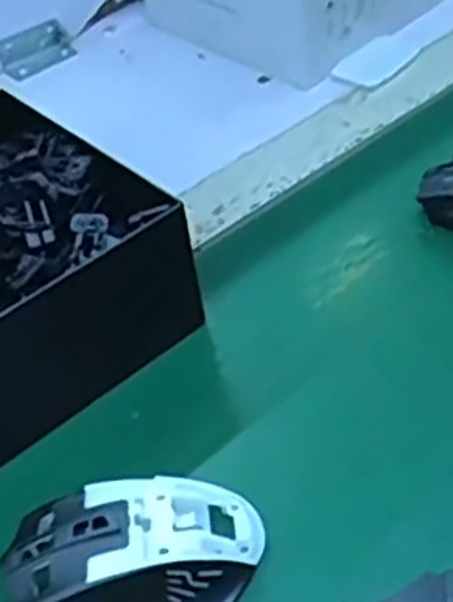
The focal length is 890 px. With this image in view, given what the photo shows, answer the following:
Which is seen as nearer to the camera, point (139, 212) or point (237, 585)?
point (237, 585)

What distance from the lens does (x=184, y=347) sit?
0.519 m

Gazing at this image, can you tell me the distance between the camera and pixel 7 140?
52.9 cm

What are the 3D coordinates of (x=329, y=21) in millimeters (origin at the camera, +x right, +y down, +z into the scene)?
(77, -209, 678)

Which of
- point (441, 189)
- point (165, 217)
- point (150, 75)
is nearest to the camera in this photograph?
point (165, 217)

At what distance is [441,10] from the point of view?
2.420 feet

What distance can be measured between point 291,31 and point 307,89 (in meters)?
0.046

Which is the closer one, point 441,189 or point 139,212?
point 139,212

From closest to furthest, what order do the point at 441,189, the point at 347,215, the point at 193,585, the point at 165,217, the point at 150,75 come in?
the point at 193,585, the point at 165,217, the point at 441,189, the point at 150,75, the point at 347,215

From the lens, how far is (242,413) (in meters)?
0.918

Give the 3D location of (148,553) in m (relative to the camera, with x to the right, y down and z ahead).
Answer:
(-0.033, 0.108, 0.379)

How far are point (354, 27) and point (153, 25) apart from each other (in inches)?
7.40

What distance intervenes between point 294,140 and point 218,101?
93 mm

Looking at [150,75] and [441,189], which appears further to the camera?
[150,75]

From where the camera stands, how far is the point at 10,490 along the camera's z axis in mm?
498

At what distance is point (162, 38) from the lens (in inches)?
30.59

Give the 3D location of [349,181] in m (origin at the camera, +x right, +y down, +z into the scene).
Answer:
(0.145, -0.140, 1.053)

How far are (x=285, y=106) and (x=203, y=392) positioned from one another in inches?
10.53

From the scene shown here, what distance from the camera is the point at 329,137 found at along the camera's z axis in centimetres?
64.8

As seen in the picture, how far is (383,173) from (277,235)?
14.5 cm

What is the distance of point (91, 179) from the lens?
19.02 inches

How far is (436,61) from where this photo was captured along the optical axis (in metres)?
0.697

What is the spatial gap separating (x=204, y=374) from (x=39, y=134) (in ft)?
0.551
